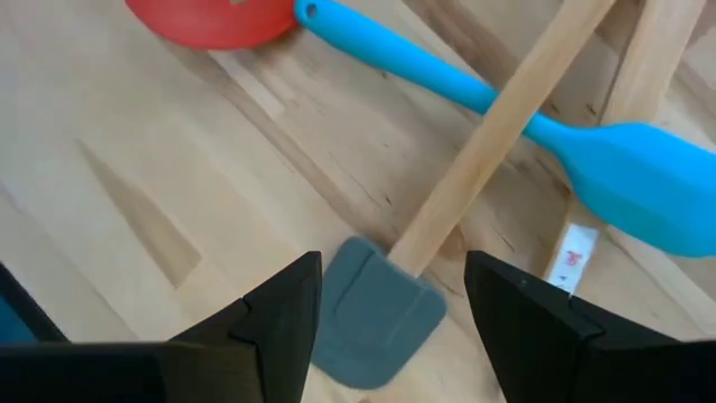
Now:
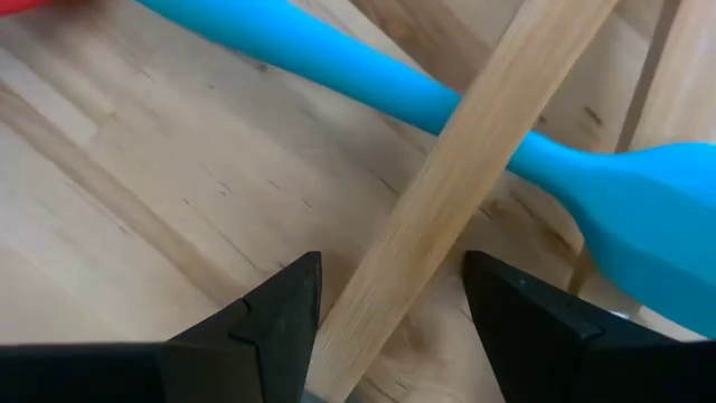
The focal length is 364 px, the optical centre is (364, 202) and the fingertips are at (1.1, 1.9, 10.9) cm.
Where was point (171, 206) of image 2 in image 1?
[323, 158]
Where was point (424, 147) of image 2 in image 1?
[479, 123]
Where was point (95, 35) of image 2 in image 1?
[290, 55]
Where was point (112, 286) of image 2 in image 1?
[285, 210]
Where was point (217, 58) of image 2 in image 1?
[358, 69]
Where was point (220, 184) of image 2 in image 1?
[353, 144]
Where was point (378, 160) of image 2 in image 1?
[449, 131]
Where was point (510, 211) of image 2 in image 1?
[533, 168]
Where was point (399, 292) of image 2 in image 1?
[455, 207]
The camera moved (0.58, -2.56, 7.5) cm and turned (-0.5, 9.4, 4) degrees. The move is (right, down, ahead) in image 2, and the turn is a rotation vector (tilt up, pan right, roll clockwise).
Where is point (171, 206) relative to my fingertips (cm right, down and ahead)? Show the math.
Match in image 1: (323, 158)
Lens distortion: small
Corrected for the turn = (323, 158) rotated by (0.5, -9.4, -4) degrees = (258, 158)
Shift in x = 258 - 171 = 87 px
Pixels from centre = 258 - 364 = -106 px
Depth = (focal length · move right - pixels from centre · move ahead) / shift = (364 · 0.58 - (-106) · 7.5) / 87 = (211.12 - (-795)) / 87 = 1006.12 / 87 = 11.6 cm
Right of the camera = (x - centre x) · depth / focal length = (171 - 364) · 11.6 / 364 = -6.2 cm
Down from the camera = (y - centre y) · depth / focal length = (206 - 202) · 11.6 / 364 = 0.1 cm
From the fingertips = (right, down, depth) - fingertips = (-6.2, 0.1, 11.6) - (1.1, 1.9, 10.9) = (-7.3, -1.8, 0.7) cm
Would the fingertips close on that exact spot? no
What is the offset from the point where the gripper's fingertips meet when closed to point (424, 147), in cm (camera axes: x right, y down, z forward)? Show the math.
Match in image 1: (479, 123)
Lens distortion: small
Corrected for the turn = (479, 123) rotated by (0.5, -9.4, -4) degrees = (411, 117)
Shift in y = 117 - 147 = -30 px
Pixels from centre = 117 - 202 = -85 px
Depth = (focal length · move down - pixels from centre · move ahead) / shift = (364 · (-2.56) - (-85) · 7.5) / (-30) = (-931.84 - (-637.5)) / (-30) = -294.34 / (-30) = 9.8 cm
Right of the camera = (x - centre x) · depth / focal length = (424 - 364) · 9.8 / 364 = 1.6 cm
Down from the camera = (y - centre y) · depth / focal length = (147 - 202) · 9.8 / 364 = -1.5 cm
From the fingertips = (right, down, depth) - fingertips = (1.6, -1.5, 9.8) - (1.1, 1.9, 10.9) = (0.5, -3.4, -1.1) cm
Would the fingertips close on that exact spot? no
